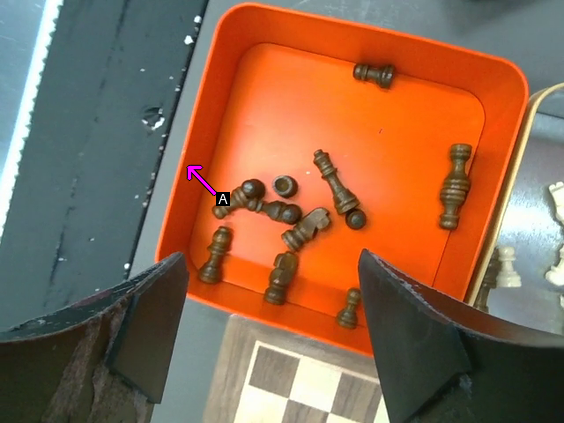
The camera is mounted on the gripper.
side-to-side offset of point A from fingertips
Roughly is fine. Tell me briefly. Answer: About 56 mm to the left.
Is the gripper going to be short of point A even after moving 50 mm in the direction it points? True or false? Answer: true
